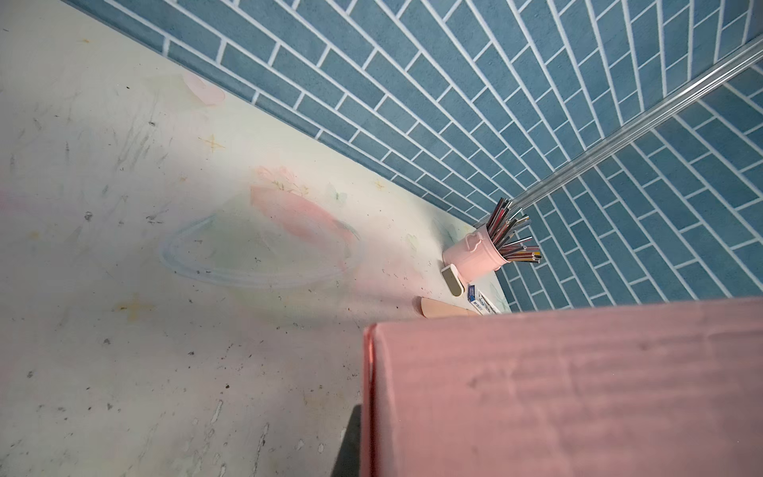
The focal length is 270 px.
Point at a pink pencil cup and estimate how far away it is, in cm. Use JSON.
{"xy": [475, 257], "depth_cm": 57.6}
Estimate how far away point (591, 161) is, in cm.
73.4
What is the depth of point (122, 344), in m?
0.209
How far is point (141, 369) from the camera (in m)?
0.210
